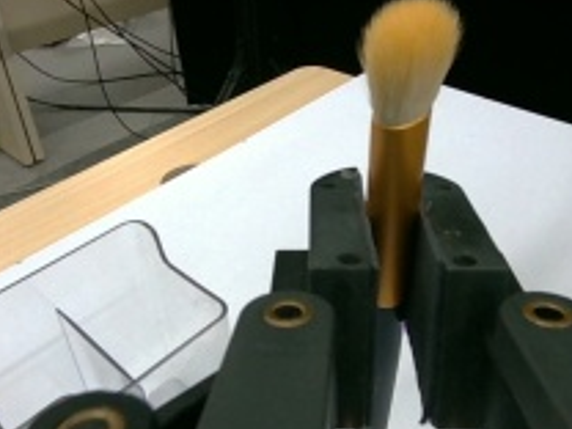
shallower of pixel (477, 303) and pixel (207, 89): pixel (477, 303)
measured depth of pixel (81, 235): 419 mm
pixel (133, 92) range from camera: 2081 mm
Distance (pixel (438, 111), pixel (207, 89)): 1172 mm
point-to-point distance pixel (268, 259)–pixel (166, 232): 78 mm
